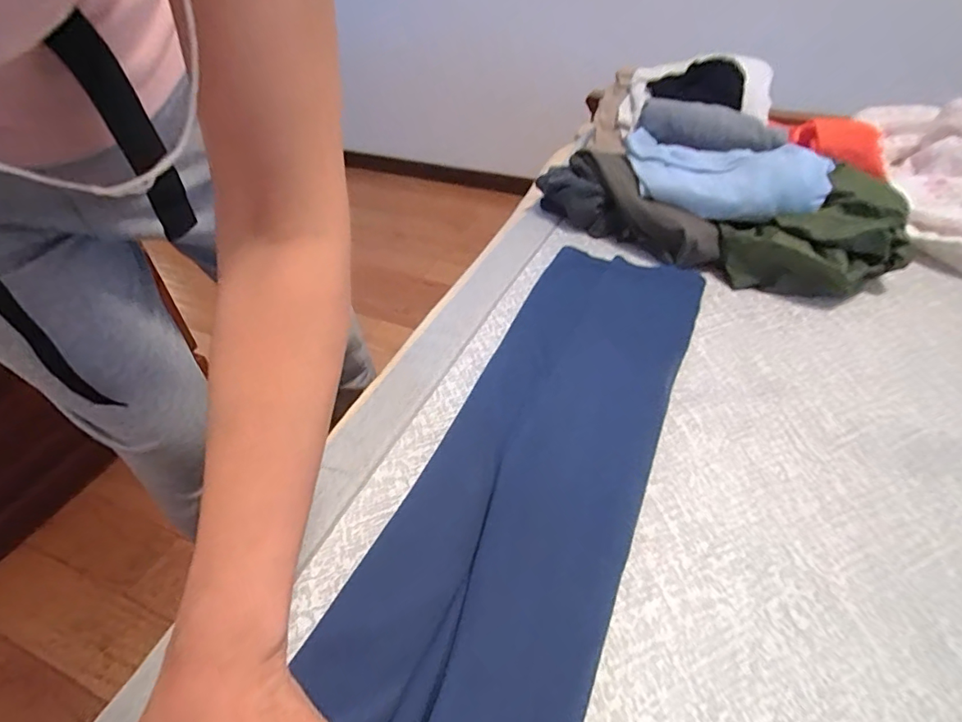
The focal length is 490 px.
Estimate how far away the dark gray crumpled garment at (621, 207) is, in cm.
73.9
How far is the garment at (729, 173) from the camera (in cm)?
69.4
